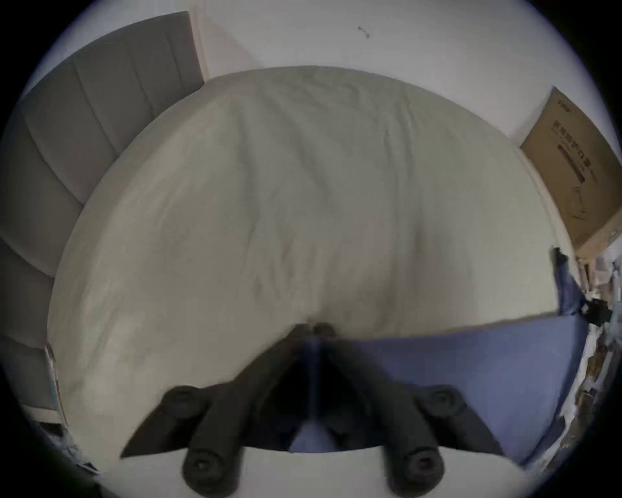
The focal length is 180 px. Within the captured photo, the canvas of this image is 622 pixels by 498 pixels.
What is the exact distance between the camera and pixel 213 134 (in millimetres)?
206

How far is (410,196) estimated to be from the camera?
0.522 feet

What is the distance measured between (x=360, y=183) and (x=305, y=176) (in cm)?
5.3

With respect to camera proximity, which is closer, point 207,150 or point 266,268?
point 266,268

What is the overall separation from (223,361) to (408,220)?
0.597 ft

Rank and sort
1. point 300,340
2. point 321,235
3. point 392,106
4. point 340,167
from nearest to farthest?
point 300,340
point 321,235
point 340,167
point 392,106

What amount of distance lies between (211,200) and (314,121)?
17.5 cm

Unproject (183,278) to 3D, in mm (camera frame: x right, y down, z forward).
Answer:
(-100, 23, 121)

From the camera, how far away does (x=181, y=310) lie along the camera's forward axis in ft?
0.365

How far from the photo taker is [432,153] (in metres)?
0.199

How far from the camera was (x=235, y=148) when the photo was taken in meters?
0.186

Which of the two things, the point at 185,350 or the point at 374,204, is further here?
the point at 374,204

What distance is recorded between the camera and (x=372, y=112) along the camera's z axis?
239 mm

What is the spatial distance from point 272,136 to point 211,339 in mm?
222

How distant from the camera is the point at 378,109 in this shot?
9.80 inches

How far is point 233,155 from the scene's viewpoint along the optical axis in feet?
0.591

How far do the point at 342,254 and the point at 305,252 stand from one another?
2.7 cm

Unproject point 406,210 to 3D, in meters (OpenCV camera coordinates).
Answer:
(0.087, -0.036, 0.152)

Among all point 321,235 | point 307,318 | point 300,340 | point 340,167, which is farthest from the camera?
point 340,167

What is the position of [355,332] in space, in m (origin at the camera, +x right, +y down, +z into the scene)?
(0.029, 0.054, 0.111)

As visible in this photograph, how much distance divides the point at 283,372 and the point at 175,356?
97 mm

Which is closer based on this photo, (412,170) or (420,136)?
(412,170)

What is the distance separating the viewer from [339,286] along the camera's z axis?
4.84 inches
